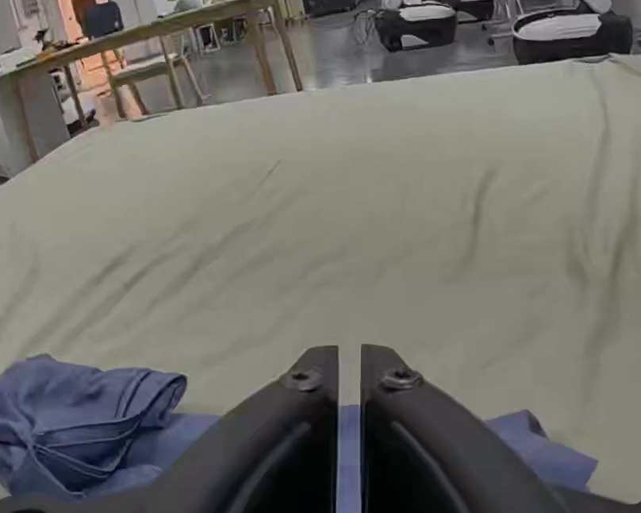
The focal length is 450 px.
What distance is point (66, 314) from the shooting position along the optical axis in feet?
1.551

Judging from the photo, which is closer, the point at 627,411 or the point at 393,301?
the point at 627,411

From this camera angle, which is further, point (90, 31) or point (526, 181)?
point (90, 31)

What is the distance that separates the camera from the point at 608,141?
0.546m

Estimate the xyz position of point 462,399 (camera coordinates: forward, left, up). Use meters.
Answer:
(0.296, -0.096, -0.102)

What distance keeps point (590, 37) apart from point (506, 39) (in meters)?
1.456

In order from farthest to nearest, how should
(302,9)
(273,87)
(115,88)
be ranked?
(302,9), (115,88), (273,87)

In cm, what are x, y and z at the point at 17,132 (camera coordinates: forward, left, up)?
(224.8, 183.1, 64.4)

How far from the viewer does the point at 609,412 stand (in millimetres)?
249

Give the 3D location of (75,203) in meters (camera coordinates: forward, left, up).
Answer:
(0.776, 0.465, 0.081)

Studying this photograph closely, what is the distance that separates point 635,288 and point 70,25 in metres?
8.463

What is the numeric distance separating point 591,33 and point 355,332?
94.17 inches

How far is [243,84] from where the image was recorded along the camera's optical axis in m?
3.848

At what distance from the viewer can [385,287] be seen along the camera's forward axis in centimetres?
41.6

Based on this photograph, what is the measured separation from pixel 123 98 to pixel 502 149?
11.998ft

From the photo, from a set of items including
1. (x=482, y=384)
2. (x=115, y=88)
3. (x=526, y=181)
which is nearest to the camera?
(x=482, y=384)

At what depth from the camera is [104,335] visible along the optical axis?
0.432 metres

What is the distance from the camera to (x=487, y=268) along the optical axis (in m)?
0.403

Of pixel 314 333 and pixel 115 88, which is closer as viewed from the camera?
pixel 314 333

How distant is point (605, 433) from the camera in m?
0.239

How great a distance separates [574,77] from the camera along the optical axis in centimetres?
82.9

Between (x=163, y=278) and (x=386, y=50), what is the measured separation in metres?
3.607

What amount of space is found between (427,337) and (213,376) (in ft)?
0.577
